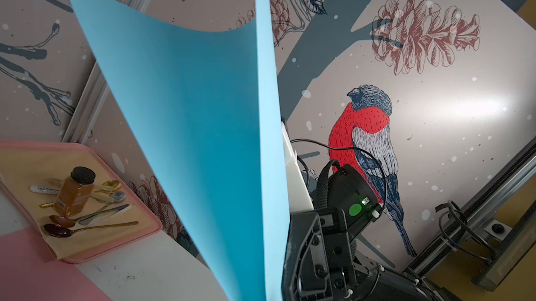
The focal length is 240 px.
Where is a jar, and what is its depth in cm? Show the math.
Location: (77, 187)
Endpoints: (62, 215), (87, 168)
Span in pixels = sqrt((87 - 62)^2 + (215 - 168)^2) = 53 px
True span: about 11.3 cm
Depth = focal length * true span / span in pixels = 240 * 11.3 / 53 = 51.2 cm
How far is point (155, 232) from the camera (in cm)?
69.0
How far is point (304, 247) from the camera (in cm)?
16.0
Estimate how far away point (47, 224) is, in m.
0.49
